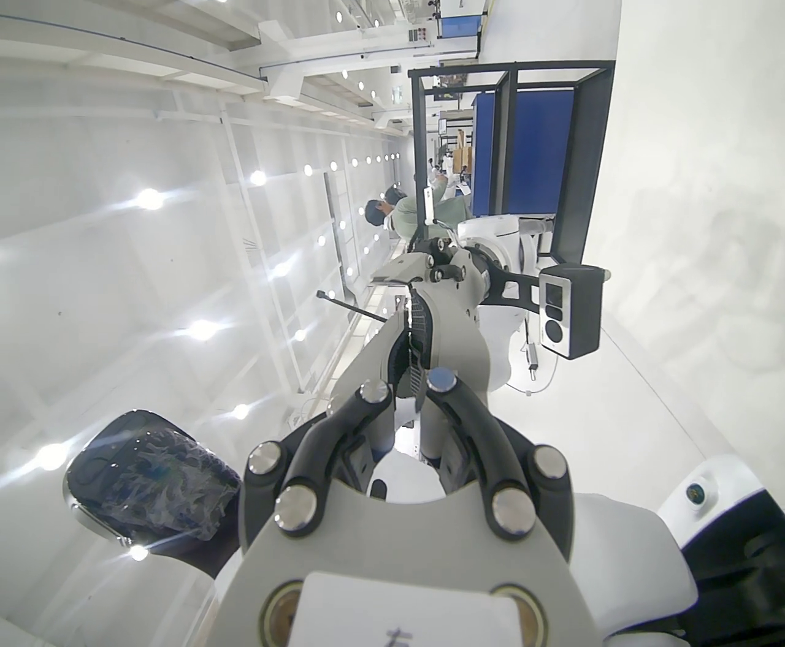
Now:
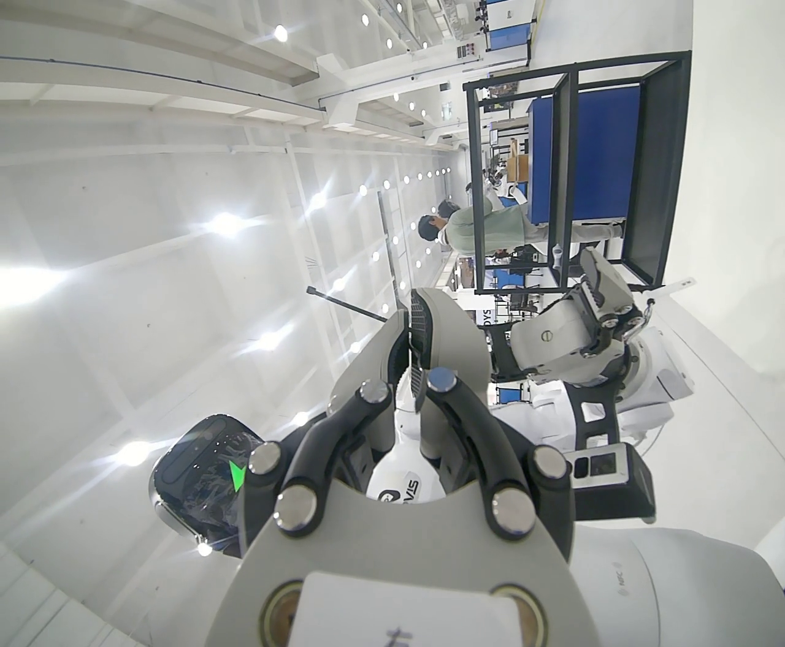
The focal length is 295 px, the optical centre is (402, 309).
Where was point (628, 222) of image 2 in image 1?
[558, 218]
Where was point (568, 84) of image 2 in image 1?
[508, 82]
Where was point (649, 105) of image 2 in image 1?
[581, 109]
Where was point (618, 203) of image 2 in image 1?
[550, 200]
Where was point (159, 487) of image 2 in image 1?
[74, 489]
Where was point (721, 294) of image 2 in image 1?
[625, 285]
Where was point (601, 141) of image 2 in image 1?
[536, 140]
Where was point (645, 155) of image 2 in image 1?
[573, 156]
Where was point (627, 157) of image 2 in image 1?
[557, 157]
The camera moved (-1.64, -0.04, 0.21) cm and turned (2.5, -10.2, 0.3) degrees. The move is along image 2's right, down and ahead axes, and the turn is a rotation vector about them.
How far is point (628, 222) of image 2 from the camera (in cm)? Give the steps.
Match in image 1: (558, 218)
Lens distortion: small
With the camera's turn undone = (558, 218) rotated by (-2.5, 10.2, -0.3) degrees = (630, 221)
Parallax in x = 630 - 628 = 2 px, too small to triangulate
Estimated depth: about 133.5 cm
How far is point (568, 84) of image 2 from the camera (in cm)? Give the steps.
Match in image 1: (508, 82)
Lens distortion: too large to triangulate
Estimated depth: about 96.8 cm
